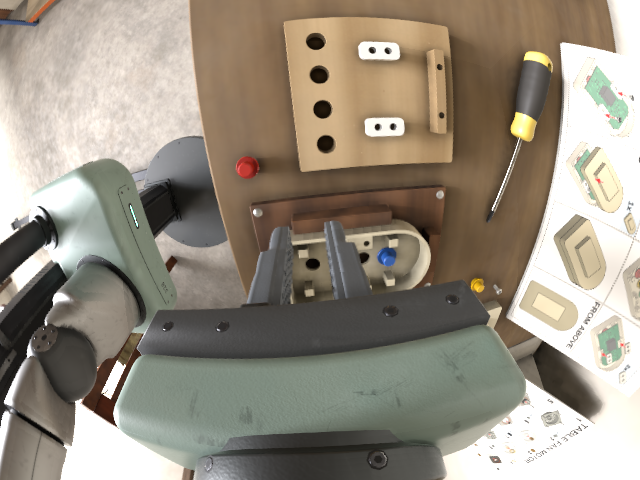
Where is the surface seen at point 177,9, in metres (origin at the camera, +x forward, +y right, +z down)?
(0.618, -0.595, -0.962)

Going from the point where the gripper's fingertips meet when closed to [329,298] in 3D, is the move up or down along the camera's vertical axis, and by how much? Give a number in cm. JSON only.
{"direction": "down", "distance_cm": 5.9}

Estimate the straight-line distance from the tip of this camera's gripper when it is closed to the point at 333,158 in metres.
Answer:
0.073

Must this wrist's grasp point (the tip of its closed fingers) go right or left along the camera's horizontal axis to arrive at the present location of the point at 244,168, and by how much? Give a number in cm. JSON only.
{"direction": "left", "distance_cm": 5.3}

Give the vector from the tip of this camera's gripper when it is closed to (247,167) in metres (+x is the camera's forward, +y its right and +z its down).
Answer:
(0.028, -0.051, -0.057)

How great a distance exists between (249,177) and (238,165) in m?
0.014

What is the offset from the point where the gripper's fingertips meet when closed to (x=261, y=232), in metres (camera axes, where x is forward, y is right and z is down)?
(0.065, -0.046, -0.005)

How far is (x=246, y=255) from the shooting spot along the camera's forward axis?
25.1cm

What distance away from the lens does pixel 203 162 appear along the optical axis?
2.442ft

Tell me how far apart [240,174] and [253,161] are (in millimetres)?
16

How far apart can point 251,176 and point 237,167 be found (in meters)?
0.014

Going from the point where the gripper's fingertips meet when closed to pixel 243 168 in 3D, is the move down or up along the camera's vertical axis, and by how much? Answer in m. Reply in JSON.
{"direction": "up", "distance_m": 0.056}

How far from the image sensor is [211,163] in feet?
0.668

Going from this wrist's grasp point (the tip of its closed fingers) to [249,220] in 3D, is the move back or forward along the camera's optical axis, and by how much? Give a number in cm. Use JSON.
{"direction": "forward", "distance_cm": 6.9}

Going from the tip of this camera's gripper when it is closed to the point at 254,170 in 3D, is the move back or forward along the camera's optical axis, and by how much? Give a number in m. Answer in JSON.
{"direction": "forward", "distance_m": 0.039}

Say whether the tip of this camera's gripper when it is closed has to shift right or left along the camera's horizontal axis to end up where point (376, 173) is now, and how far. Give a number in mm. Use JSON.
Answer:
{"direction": "right", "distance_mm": 58}

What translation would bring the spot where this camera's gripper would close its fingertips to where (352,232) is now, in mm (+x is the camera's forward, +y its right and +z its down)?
(43, 34, -4)

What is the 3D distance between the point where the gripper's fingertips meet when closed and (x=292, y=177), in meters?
0.076

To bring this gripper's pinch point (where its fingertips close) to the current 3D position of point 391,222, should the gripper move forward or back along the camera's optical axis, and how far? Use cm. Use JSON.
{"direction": "forward", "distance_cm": 4.8}

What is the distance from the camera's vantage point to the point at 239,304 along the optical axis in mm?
1350
